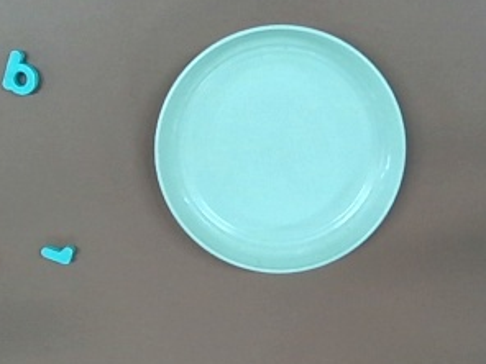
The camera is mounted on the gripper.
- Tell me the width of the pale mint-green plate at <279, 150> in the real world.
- Roughly 0.198 m.
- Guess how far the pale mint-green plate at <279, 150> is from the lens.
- The depth is 0.524 m.
